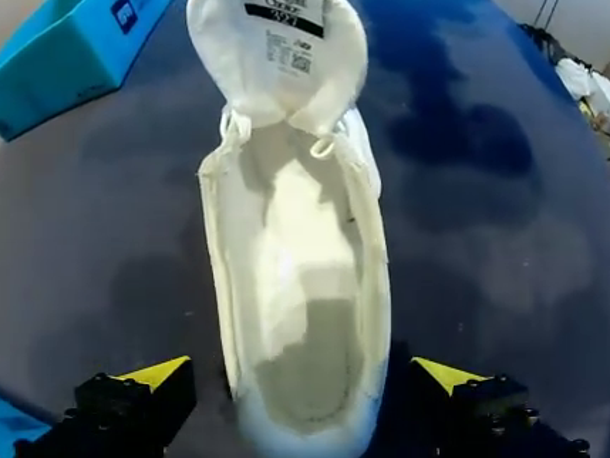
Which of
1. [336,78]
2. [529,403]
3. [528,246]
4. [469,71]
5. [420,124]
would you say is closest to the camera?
[336,78]

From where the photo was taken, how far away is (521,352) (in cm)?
17.7

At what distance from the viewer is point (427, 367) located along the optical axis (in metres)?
0.085

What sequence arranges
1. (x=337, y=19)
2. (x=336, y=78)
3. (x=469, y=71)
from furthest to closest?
(x=469, y=71) → (x=336, y=78) → (x=337, y=19)

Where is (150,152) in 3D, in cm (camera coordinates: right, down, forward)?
(-15.3, -7.8, 26.5)

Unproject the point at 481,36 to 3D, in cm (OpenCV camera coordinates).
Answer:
(26.1, -29.3, 32.3)

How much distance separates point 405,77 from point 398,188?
0.144 meters

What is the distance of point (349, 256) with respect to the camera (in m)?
0.201

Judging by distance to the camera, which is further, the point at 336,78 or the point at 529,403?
the point at 529,403

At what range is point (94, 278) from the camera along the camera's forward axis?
0.221 meters

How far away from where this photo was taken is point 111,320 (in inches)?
8.10

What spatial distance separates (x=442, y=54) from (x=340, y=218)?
27.2cm

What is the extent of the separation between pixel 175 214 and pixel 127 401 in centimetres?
19.9

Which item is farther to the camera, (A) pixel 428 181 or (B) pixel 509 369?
(A) pixel 428 181

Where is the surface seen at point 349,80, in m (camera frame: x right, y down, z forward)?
(0.017, -0.057, 0.104)

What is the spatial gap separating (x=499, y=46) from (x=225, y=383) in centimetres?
53.2

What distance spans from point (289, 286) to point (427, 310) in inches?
3.92

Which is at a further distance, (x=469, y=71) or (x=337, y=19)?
(x=469, y=71)

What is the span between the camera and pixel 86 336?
20.1 cm

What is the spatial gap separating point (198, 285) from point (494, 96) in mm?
362

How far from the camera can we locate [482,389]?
0.064m

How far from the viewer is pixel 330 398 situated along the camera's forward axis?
172 millimetres

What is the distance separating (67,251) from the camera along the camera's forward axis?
0.764 ft
